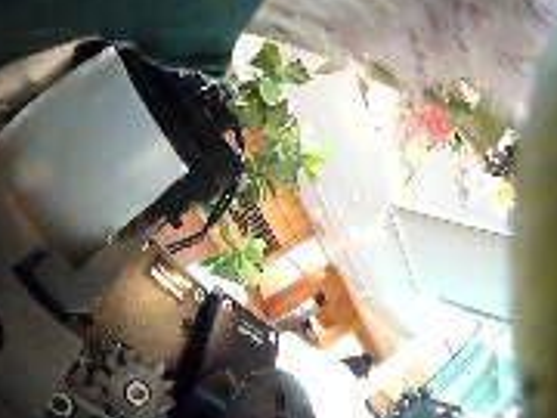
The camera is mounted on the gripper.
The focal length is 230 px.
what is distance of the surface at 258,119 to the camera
162.1 centimetres
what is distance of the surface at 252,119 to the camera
162.1 centimetres
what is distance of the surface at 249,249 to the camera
234.6 centimetres
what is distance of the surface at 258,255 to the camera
236.6 centimetres
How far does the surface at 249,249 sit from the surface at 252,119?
127.4 centimetres
